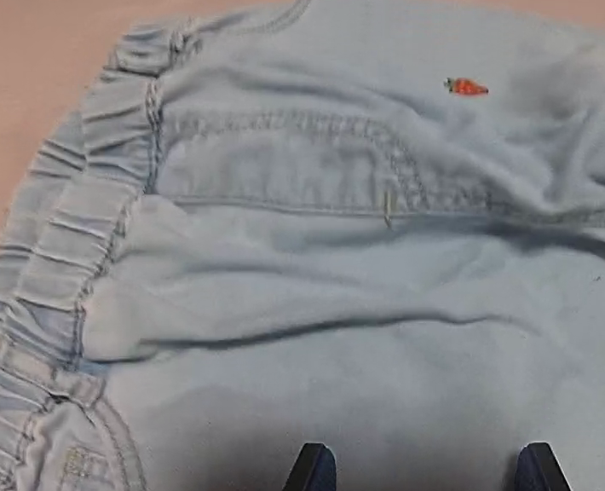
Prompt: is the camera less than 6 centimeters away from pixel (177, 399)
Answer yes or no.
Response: No

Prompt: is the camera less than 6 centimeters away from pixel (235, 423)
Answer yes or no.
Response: No

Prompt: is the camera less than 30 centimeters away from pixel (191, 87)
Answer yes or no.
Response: Yes

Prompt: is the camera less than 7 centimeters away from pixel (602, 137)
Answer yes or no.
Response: No

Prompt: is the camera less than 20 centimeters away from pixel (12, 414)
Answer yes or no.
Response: Yes

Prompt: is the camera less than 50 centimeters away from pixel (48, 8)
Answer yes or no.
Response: Yes

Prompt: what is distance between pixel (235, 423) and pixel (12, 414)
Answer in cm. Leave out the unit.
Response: 7.1

